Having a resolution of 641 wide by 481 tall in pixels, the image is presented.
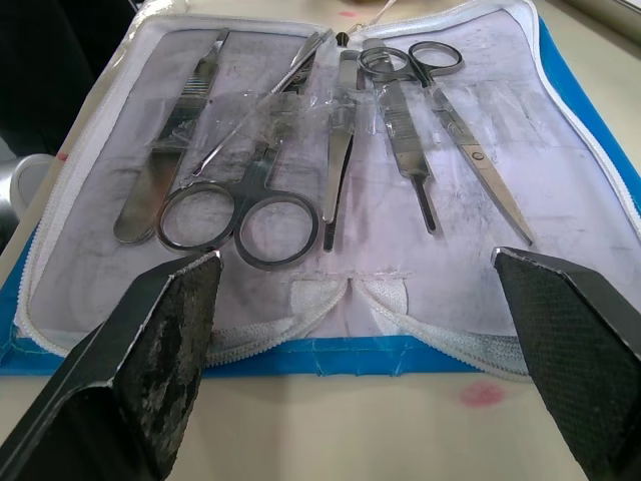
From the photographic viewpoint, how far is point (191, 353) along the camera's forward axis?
0.260 ft

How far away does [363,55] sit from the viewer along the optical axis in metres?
0.158

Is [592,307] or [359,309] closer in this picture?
[592,307]

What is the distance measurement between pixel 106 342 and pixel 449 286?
7.2cm

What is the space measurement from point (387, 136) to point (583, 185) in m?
0.058

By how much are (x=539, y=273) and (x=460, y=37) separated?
0.420ft

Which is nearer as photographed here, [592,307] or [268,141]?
[592,307]

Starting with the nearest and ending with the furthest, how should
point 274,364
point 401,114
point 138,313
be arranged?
point 138,313, point 274,364, point 401,114

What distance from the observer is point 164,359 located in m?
0.067

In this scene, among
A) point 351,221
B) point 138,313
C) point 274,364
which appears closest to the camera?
point 138,313

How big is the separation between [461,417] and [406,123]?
0.091 metres

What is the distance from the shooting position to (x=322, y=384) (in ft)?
0.265

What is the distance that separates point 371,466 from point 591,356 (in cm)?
4.3

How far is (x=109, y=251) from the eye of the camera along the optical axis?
0.326 feet

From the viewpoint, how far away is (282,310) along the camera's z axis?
0.091 metres

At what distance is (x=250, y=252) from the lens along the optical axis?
0.100 meters

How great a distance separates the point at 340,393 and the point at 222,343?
2.7cm

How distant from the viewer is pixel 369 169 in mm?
117

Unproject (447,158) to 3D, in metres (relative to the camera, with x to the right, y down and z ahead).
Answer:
(0.039, -0.024, 0.120)

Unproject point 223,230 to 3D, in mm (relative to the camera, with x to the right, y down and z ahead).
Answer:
(-25, -1, 104)

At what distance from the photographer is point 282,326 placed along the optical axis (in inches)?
3.44

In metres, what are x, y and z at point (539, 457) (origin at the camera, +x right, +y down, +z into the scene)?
(0.040, 0.040, 0.070)

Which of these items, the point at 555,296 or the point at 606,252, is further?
the point at 606,252
